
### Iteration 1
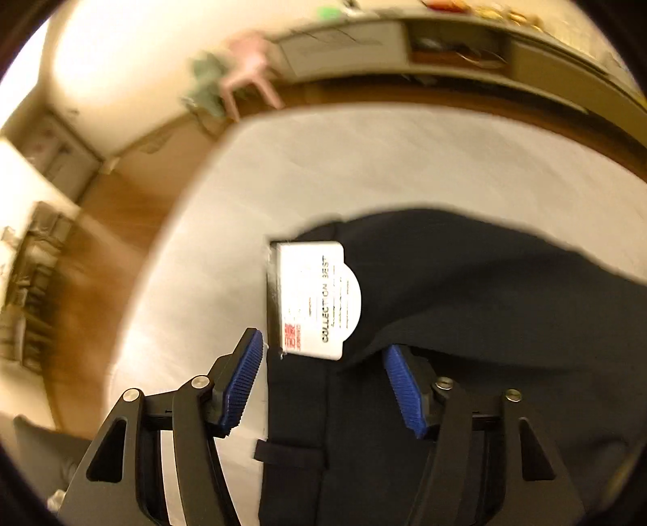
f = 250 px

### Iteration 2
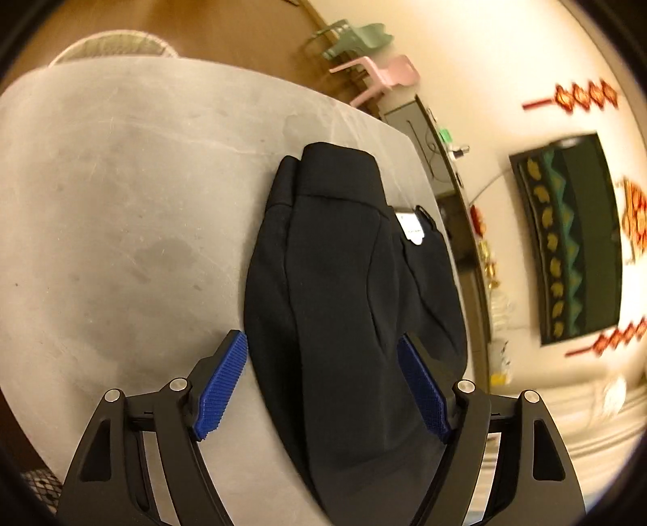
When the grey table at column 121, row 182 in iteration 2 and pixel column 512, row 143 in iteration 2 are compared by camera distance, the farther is pixel column 512, row 143 in iteration 2.

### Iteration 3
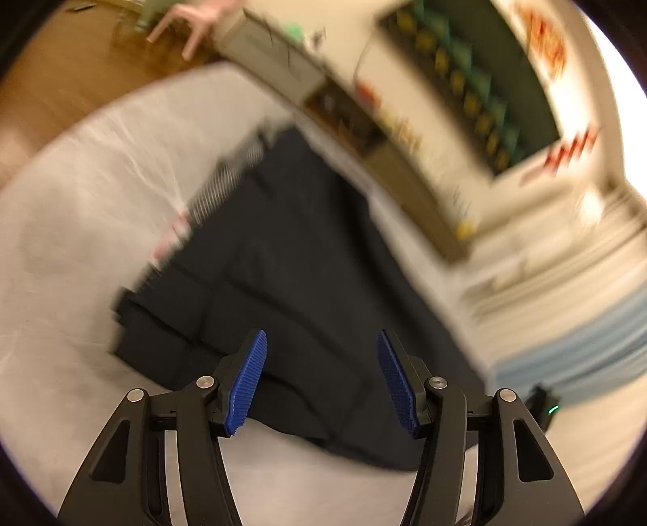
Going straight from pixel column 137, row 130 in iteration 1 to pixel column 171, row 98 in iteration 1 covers 44.3 inches.
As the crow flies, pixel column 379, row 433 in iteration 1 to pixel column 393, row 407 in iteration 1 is 0.8 inches.
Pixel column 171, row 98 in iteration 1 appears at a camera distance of 73.0 inches.
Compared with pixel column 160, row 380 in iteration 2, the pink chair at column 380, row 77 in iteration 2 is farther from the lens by 51.1 inches.
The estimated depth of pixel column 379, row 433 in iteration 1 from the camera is 5.4 inches.
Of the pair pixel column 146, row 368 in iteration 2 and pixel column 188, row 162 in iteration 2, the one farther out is pixel column 188, row 162 in iteration 2.
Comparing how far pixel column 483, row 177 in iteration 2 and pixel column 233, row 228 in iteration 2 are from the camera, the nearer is pixel column 233, row 228 in iteration 2.
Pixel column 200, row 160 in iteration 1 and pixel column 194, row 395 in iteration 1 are 69.7 inches apart.
